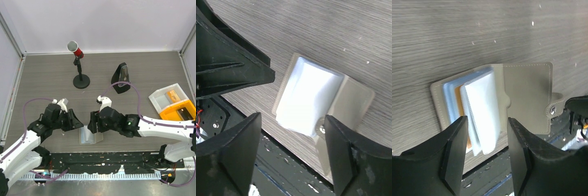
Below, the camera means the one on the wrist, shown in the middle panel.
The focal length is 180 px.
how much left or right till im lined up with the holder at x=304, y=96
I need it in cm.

My estimate is 1.6 centimeters to the right.

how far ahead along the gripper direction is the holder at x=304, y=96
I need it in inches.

About 2.7 inches, forward only.

